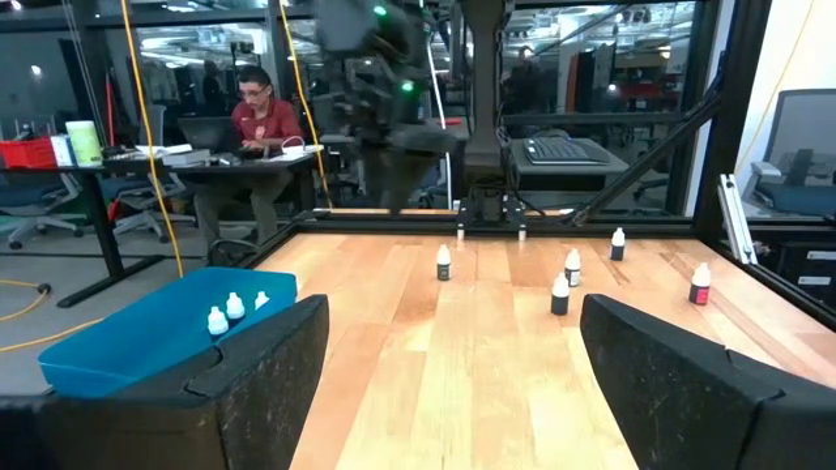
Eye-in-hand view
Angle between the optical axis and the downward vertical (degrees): 70
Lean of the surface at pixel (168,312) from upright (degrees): 6
